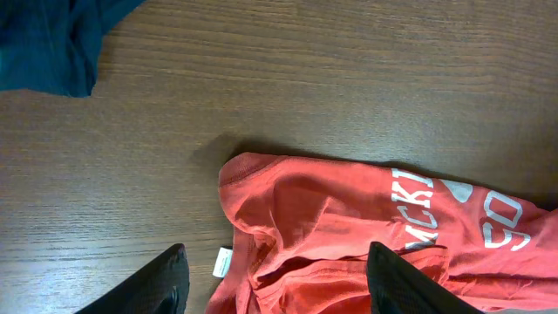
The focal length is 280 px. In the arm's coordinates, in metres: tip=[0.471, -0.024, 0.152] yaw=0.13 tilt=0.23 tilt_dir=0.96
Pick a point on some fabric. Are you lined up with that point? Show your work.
Fabric: pixel (310, 208)
Going straight down, the gripper lands at: (250, 145)
Gap right in the image ≈ 0.049 m
Gap up in the image ≈ -0.050 m
Image right, in the arm's axes = (cos(yaw), sin(yaw)) = (cos(0.13), sin(0.13)) = (0.992, 0.130)
Image up, in the arm's axes = (-sin(yaw), cos(yaw)) = (-0.130, 0.992)
Move = gap right * image right + gap up * image up = 0.049 * (0.992, 0.130) + (-0.050) * (-0.130, 0.992) = (0.055, -0.043) m
Target = tip + move = (0.471, -0.024) + (0.055, -0.043) = (0.526, -0.067) m
Length of the move = sqrt(0.055^2 + (-0.043)^2) = 0.070 m
Lined up (within 0.02 m)? 0.070 >= 0.02, so no
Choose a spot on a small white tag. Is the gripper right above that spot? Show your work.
Small white tag: pixel (225, 253)
Going straight down, the gripper lands at: (250, 145)
Gap right in the image ≈ -0.026 m
Gap up in the image ≈ -0.108 m
Image right, in the arm's axes = (cos(yaw), sin(yaw)) = (cos(0.13), sin(0.13)) = (0.992, 0.130)
Image up, in the arm's axes = (-sin(yaw), cos(yaw)) = (-0.130, 0.992)
Move = gap right * image right + gap up * image up = -0.026 * (0.992, 0.130) + (-0.108) * (-0.130, 0.992) = (-0.012, -0.111) m
Target = tip + move = (0.471, -0.024) + (-0.012, -0.111) = (0.459, -0.135) m
Length of the move = sqrt((-0.012)^2 + (-0.111)^2) = 0.112 m
Lined up (within 0.02 m)? 0.112 >= 0.02, so no
